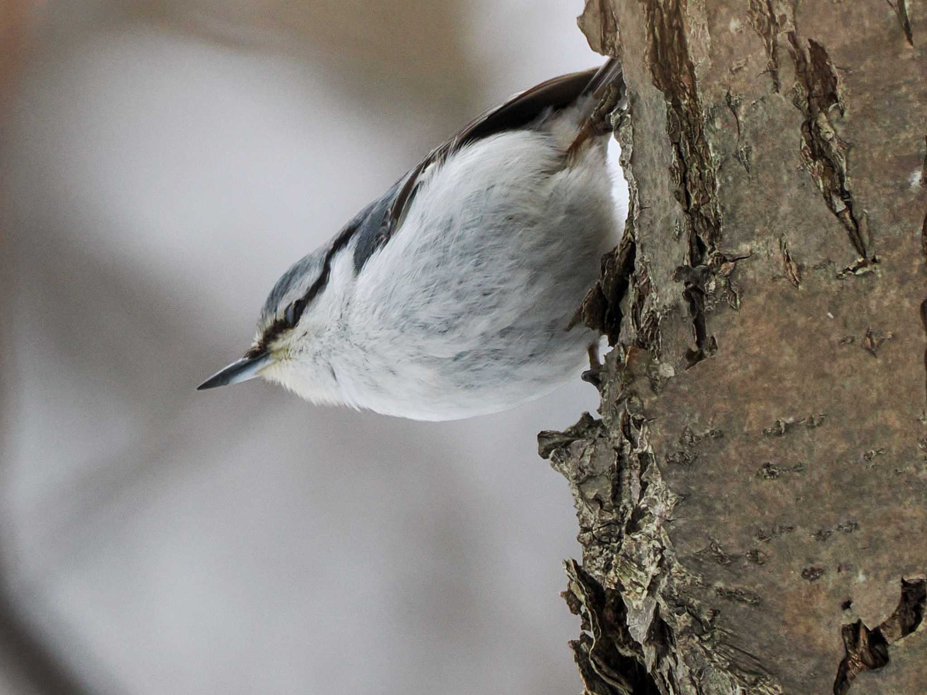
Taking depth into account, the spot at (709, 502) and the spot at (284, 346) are 14.2 cm apart.
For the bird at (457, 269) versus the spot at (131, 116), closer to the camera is the bird at (457, 269).
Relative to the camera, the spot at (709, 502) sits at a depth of 17.5 cm.
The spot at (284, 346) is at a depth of 28.3 cm.
